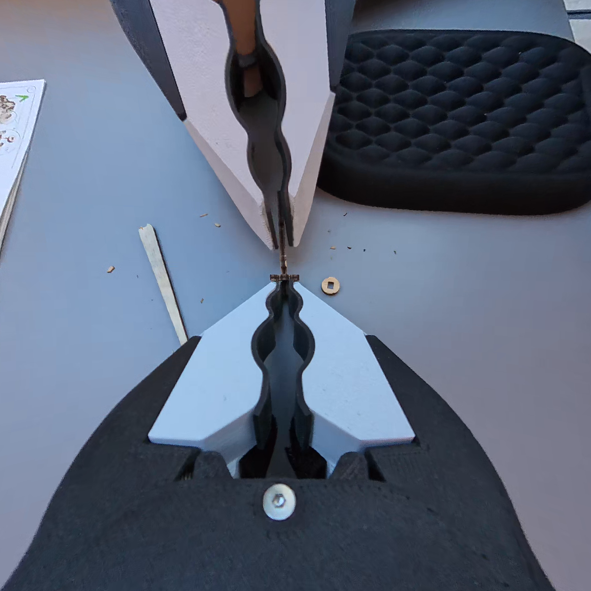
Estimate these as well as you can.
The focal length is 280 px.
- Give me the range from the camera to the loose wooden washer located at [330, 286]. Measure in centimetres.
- about 15.7 cm
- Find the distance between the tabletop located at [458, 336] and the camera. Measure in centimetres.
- about 14.6 cm
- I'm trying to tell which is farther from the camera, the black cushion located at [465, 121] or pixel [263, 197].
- the black cushion located at [465, 121]
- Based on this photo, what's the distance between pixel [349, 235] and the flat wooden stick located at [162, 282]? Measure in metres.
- about 0.111 m
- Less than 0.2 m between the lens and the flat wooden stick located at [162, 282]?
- yes
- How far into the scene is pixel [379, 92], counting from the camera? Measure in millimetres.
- about 176 mm
